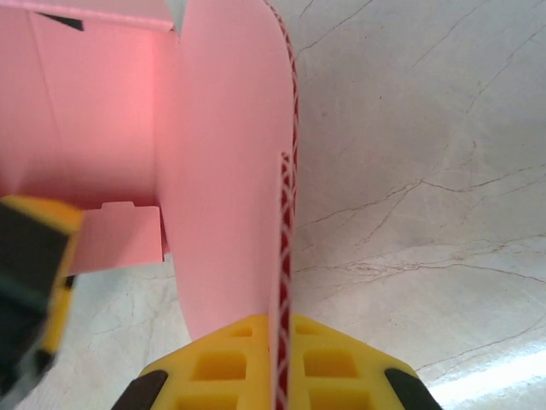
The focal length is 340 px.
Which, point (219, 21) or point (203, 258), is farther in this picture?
point (203, 258)

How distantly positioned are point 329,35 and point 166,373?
0.15 meters

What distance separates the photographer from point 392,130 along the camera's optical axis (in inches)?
5.76

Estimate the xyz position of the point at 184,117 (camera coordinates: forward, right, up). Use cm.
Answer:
(15.7, -4.0, 4.2)

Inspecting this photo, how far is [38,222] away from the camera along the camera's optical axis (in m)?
0.16

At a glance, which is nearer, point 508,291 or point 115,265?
point 508,291

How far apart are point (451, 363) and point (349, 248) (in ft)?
0.21

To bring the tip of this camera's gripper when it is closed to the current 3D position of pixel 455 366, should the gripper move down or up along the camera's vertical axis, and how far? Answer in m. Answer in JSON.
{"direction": "down", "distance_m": 0.034}

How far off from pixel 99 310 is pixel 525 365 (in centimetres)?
33.6

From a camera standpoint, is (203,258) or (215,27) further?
(203,258)

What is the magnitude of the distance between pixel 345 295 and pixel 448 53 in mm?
116

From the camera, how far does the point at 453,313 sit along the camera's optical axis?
0.461ft

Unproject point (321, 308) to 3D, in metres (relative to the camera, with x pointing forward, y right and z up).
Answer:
(0.178, 0.028, -0.055)

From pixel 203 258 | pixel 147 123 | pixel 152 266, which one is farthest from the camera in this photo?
pixel 152 266

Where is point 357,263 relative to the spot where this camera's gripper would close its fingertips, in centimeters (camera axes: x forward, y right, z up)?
(7.1, 4.1, 0.7)

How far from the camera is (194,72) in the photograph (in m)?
0.14

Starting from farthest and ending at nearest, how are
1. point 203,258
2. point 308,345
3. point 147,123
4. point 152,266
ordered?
point 152,266 > point 147,123 > point 203,258 > point 308,345

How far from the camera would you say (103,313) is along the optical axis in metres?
0.32

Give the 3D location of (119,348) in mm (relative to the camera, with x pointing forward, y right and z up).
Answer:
(315, -142, -134)

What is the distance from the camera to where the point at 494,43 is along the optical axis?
0.398 feet

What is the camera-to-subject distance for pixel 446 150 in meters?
0.14

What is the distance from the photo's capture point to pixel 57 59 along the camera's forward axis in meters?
0.16

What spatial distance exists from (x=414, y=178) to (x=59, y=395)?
497mm

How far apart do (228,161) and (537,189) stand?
11.2 cm

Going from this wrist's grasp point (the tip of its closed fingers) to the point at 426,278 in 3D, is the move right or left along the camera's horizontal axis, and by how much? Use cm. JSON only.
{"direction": "right", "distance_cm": 6.7}

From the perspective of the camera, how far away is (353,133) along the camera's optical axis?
157 millimetres

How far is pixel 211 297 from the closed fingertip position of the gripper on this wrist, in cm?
7.4
